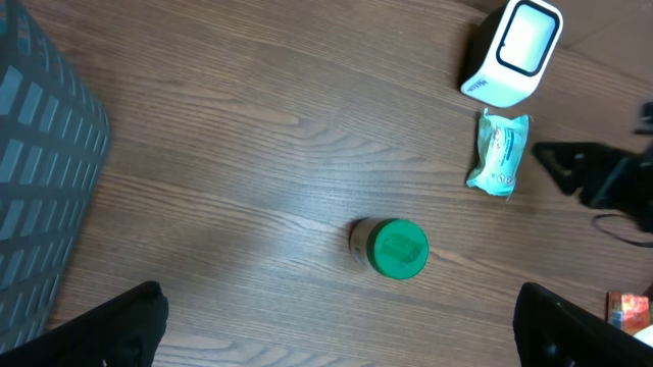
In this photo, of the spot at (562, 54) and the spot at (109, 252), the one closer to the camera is the spot at (109, 252).
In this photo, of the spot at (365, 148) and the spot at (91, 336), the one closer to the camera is the spot at (91, 336).
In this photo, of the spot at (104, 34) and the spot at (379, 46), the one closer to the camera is the spot at (104, 34).
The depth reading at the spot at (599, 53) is 54.5 cm.
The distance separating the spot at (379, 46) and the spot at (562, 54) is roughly 32.9 cm.
